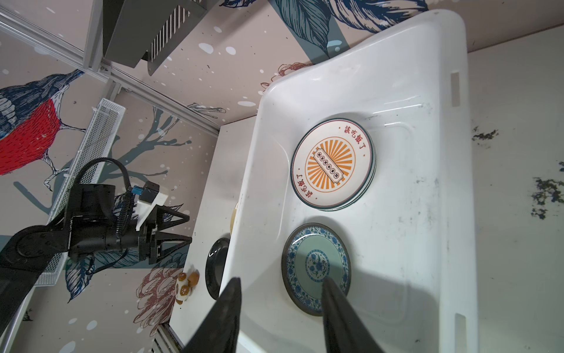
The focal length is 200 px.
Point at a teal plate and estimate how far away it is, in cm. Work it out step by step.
Location: (316, 258)
Opposite edges: (286, 290), (343, 243)
Size in pixels = √((343 - 286)² + (290 - 243)²) = 74 px
True size ≈ 14.9 cm
Distance = focal length · true size / size in pixels = 200 · 14.9 / 74 = 40.3 cm
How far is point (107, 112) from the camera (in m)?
0.555
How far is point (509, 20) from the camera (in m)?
0.280
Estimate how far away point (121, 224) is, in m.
0.400
